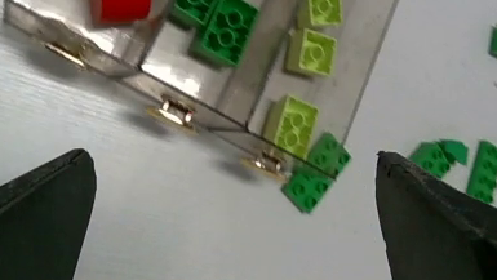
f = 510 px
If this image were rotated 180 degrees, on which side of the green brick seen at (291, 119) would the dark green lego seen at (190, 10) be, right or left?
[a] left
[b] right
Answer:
[b] right
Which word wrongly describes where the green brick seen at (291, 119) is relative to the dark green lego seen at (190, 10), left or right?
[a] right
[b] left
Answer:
[b] left
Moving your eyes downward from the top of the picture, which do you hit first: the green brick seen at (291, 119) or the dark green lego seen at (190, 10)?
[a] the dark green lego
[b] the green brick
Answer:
[a] the dark green lego
